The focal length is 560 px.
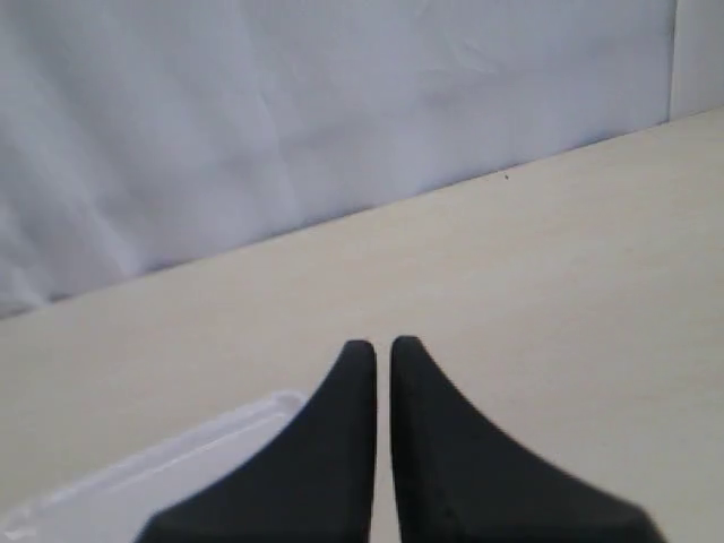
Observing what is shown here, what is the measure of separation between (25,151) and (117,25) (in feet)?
0.61

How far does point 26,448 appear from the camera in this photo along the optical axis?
0.51m

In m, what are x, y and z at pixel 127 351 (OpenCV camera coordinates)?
(-0.251, 0.109, 0.603)

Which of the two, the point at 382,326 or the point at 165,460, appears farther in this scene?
the point at 382,326

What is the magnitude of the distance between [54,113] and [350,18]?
0.33 metres

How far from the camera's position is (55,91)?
580 mm

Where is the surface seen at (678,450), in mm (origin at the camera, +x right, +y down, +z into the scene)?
(178, 113, 315)

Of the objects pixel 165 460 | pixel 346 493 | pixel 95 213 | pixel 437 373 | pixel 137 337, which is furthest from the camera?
pixel 95 213

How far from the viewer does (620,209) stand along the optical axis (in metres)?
0.55

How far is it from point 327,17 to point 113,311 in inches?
17.09

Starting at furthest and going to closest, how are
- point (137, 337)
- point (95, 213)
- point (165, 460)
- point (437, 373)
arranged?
point (95, 213), point (137, 337), point (165, 460), point (437, 373)

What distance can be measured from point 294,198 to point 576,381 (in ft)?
1.35

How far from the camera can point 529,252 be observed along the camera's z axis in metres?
0.53

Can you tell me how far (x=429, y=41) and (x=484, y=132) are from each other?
131 mm

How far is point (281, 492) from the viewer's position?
6.2cm

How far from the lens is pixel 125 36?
552mm

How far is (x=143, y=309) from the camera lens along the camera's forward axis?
0.68 metres

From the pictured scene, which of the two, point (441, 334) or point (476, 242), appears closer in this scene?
point (441, 334)

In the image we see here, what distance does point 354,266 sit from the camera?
2.005ft

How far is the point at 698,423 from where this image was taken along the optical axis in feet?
1.07

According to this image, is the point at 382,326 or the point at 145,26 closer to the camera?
the point at 382,326

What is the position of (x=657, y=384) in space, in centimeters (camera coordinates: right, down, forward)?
(18.9, 8.6, 35.8)

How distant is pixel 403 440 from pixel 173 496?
1.217ft
